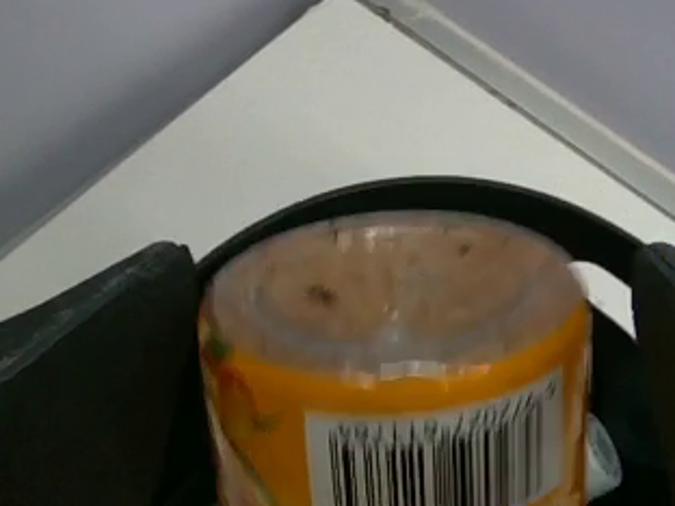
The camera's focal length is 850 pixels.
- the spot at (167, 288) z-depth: 142 millimeters
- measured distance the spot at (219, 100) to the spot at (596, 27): 259 millimeters
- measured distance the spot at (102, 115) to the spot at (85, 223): 72 millimeters
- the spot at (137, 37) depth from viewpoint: 511 millimeters
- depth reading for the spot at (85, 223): 509 millimeters
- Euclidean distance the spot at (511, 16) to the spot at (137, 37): 263 millimeters
